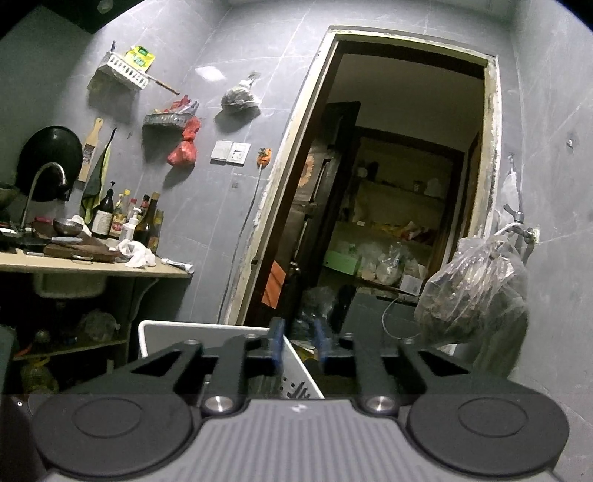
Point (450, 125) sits 159.1 centimeters from the camera.
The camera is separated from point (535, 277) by 48.0 centimeters.
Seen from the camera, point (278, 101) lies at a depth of 96.4 centimeters.
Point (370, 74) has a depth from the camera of 142.5 centimeters.
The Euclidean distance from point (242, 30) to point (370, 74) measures 83.5 centimeters.
